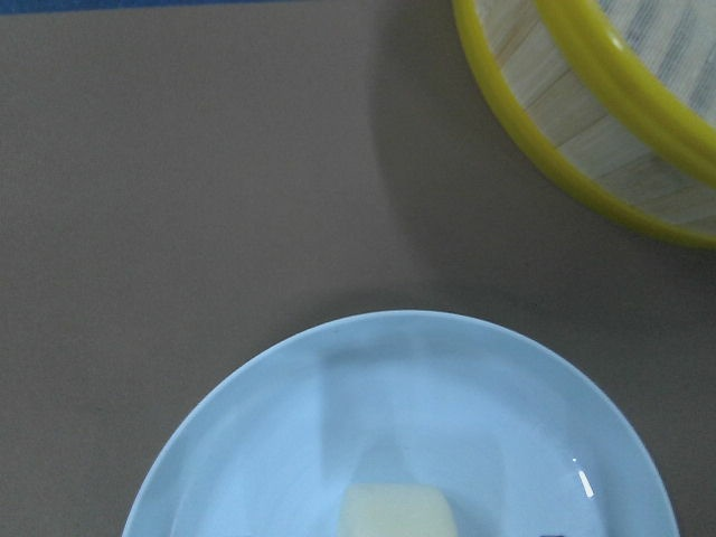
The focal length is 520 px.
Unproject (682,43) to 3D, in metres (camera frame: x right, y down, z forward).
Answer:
(0.115, -0.081, 0.183)

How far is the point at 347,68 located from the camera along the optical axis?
19.8cm

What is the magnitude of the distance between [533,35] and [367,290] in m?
0.099

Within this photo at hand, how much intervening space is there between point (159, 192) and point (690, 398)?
0.214 metres

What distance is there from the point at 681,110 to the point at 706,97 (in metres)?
0.058

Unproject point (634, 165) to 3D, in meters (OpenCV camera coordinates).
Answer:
(0.087, -0.034, 0.164)

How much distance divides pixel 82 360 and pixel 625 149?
7.51 inches

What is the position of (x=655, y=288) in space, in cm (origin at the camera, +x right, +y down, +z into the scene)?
(11.5, 0.6, 20.2)

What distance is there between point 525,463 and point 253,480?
0.312 ft

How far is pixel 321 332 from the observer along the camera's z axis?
0.543 feet

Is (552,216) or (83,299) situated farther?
(552,216)

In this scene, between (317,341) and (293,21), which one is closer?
(317,341)

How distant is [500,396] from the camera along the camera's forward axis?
0.602 ft

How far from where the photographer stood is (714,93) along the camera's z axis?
182mm

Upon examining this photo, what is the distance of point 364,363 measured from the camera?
180 millimetres

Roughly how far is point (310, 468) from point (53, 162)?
140 mm

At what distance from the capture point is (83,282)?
0.181 m

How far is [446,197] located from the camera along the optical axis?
0.646 ft

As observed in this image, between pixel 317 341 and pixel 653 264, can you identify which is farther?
pixel 653 264

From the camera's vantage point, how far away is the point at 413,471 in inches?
7.18

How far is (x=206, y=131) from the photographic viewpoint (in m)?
0.191
